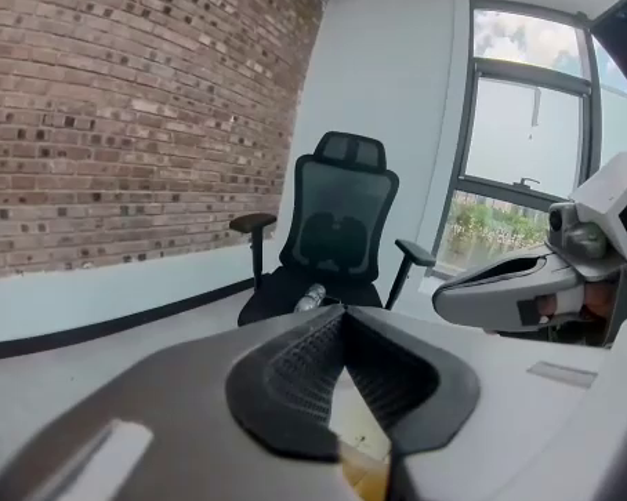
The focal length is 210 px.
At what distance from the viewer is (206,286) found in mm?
1277

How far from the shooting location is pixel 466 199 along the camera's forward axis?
1.115 m

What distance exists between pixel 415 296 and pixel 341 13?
2.076 m

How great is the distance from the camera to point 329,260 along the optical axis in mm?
1012

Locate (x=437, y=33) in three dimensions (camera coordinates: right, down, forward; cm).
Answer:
(69.9, -123.4, 67.7)

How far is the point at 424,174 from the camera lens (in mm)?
968

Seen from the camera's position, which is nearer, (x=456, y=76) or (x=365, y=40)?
(x=456, y=76)

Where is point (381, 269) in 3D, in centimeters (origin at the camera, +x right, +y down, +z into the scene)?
(40.7, 12.5, 123.2)

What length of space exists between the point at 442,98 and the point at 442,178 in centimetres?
45.4

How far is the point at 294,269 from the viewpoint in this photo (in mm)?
1021

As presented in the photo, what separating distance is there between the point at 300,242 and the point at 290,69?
1.191 meters

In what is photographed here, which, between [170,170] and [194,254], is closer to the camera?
[170,170]

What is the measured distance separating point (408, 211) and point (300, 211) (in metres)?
0.590

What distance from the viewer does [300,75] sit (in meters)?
1.186

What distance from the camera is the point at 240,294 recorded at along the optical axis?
149.7 centimetres

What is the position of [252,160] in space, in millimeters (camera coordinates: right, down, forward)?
(-403, -557, 1237)

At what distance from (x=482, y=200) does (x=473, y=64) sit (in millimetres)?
933

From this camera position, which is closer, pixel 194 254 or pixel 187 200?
pixel 187 200

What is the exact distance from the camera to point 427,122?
0.884 meters

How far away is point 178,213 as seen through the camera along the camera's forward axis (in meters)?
1.018

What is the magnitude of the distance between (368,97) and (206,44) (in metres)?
0.960
